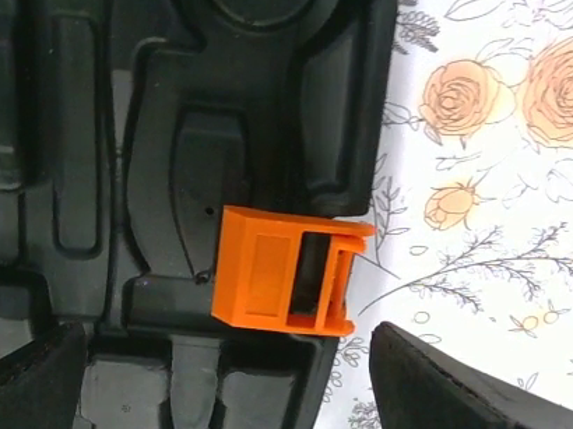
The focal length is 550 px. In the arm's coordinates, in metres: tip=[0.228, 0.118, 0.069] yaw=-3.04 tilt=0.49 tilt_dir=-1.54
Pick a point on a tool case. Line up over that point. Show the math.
Tool case: at (25, 113)
Going straight down, the gripper lands at: (224, 299)
Offset right in the image ≈ -0.060 m
Offset up in the image ≈ 0.054 m
Image right, in the arm's axes = (cos(yaw), sin(yaw)) = (cos(-3.04), sin(-3.04)) = (-0.995, -0.101)
Image up, in the arm's axes = (-sin(yaw), cos(yaw)) = (0.101, -0.995)
Move = offset right × image right + offset up × image up = -0.060 × (-0.995, -0.101) + 0.054 × (0.101, -0.995) = (0.065, -0.048) m
Goal = tip + move = (0.228, 0.118) + (0.065, -0.048) = (0.293, 0.070) m
Length of the move = √(0.065² + (-0.048)²) = 0.081 m
Lined up already (within 0.02 m)? 0.081 ≥ 0.02, so no
